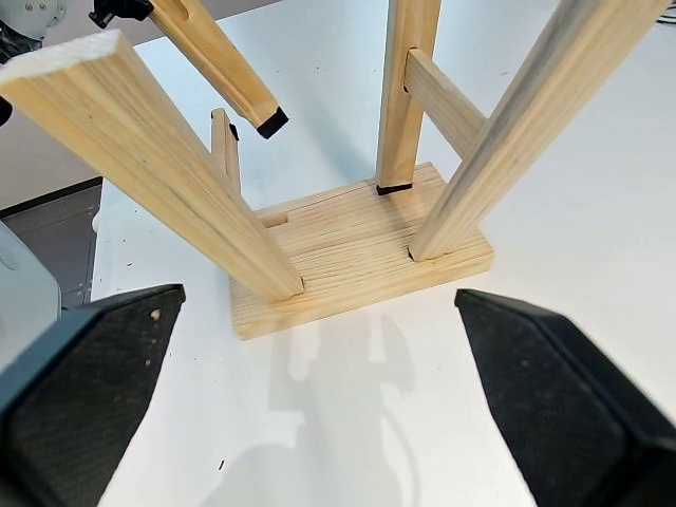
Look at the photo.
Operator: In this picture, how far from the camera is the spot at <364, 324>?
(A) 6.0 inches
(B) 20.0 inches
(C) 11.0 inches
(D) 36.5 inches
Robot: (C) 11.0 inches
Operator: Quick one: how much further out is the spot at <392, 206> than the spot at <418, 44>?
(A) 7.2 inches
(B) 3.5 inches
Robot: (B) 3.5 inches
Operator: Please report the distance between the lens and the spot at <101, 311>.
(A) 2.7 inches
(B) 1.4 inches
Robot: (A) 2.7 inches
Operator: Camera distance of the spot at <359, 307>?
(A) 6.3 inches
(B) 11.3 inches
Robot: (B) 11.3 inches
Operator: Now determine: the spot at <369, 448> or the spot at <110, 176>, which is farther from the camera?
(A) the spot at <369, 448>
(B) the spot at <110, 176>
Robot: (A) the spot at <369, 448>
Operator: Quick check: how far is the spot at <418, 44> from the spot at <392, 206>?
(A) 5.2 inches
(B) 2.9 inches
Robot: (A) 5.2 inches
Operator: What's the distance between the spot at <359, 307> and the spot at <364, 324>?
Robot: 0.6 inches
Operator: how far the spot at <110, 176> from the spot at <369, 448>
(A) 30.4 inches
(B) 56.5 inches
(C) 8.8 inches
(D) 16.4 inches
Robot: (C) 8.8 inches
